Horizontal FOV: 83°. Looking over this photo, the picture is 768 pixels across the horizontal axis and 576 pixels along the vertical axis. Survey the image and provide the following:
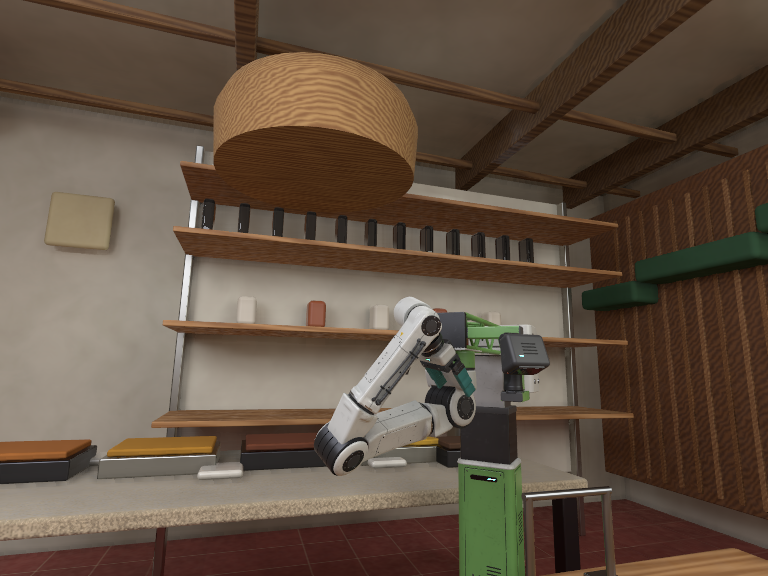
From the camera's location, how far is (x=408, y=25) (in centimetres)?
248.4

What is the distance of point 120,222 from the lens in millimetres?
3336

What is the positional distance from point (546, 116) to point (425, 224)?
1.07m

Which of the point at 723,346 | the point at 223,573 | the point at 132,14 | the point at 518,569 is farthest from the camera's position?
the point at 723,346

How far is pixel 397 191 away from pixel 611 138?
7.733ft

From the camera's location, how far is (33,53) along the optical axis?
277.0 cm

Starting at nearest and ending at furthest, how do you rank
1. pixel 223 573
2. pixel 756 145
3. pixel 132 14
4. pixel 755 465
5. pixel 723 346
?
pixel 132 14
pixel 223 573
pixel 755 465
pixel 723 346
pixel 756 145

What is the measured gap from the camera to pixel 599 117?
3.01 metres

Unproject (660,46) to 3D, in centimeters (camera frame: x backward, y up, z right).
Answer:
(-260.8, 145.5, 166.6)

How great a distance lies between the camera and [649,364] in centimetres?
357.6

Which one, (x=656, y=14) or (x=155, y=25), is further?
(x=155, y=25)

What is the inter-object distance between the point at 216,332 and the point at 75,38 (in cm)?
198.5

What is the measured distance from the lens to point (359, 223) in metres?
3.25

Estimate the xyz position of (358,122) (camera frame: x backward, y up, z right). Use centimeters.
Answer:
(-180.9, 69.2, -10.7)

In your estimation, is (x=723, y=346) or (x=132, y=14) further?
(x=723, y=346)

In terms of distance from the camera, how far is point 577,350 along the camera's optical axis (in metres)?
4.42

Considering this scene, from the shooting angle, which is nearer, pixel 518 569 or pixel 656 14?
pixel 518 569

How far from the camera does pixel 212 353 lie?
2799 millimetres

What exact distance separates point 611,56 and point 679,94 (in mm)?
1172

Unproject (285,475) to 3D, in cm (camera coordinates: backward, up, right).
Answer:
(-187.3, -81.1, -42.6)

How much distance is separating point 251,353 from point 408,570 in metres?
1.69

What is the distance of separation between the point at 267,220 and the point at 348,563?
2340 mm

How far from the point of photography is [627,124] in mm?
3083
